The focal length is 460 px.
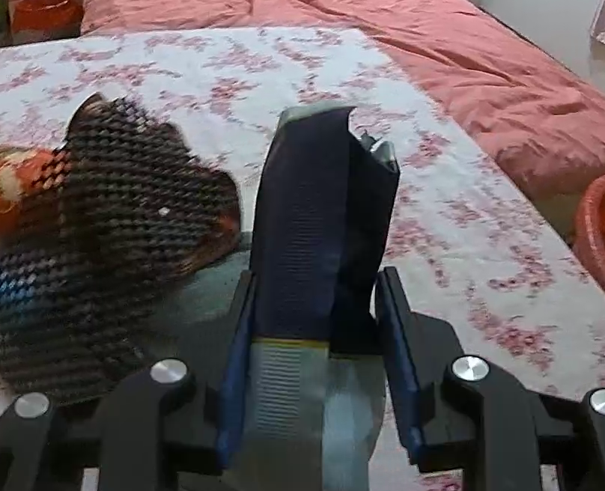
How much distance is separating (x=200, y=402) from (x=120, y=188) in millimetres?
132

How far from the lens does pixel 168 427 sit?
7.0 centimetres

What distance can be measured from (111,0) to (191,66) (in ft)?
3.256

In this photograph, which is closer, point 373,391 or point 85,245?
point 373,391

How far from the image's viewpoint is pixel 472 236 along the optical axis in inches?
11.27

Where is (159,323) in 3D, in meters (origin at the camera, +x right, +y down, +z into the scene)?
(-0.060, 0.034, 0.186)

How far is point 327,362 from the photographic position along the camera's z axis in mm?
98

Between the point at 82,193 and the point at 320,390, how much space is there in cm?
13.8

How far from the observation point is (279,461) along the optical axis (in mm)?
91

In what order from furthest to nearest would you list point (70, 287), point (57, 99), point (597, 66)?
point (597, 66)
point (57, 99)
point (70, 287)

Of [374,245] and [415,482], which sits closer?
[374,245]

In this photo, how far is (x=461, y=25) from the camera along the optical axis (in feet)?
4.293

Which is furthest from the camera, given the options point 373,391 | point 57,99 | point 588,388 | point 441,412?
point 57,99

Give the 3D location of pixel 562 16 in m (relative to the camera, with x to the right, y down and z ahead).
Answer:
(1.621, -1.365, 2.258)

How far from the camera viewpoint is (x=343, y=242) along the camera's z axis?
0.338 feet

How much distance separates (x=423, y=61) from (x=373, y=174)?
1.075 meters

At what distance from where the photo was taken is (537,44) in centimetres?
250.9

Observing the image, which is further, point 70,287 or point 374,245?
point 70,287

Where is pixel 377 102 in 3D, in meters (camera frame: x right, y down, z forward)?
(0.063, -0.120, 0.374)

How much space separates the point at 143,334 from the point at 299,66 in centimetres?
30.1

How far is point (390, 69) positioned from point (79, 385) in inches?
15.19

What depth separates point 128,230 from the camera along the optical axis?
7.05 inches

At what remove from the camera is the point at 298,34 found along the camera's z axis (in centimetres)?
44.3
